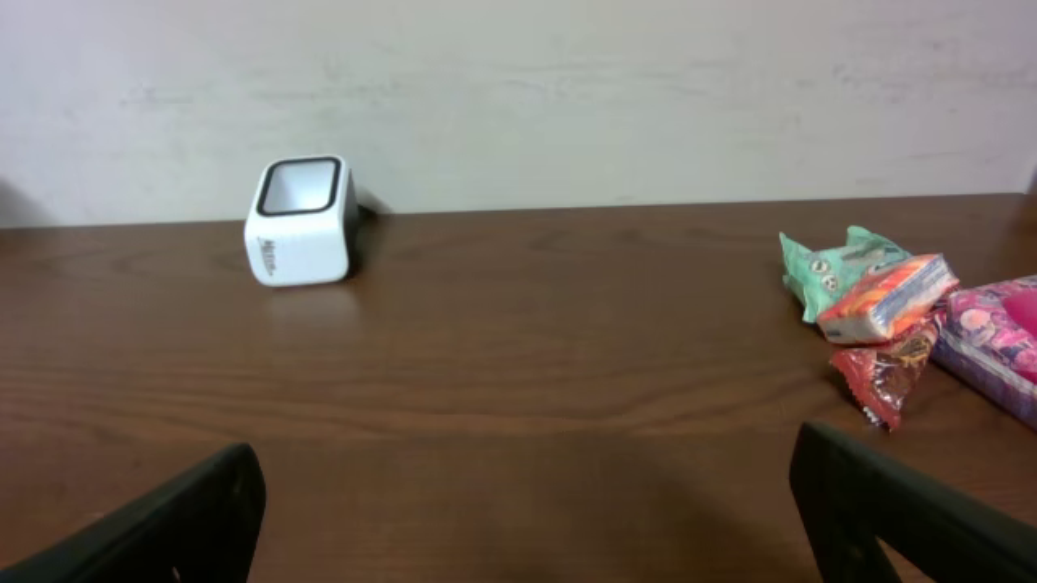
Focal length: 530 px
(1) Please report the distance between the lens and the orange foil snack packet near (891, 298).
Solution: In camera coordinates, the orange foil snack packet near (891, 298) has a depth of 13.7 in.
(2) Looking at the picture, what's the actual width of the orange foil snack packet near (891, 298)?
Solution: The true width of the orange foil snack packet near (891, 298) is 1.8 in.
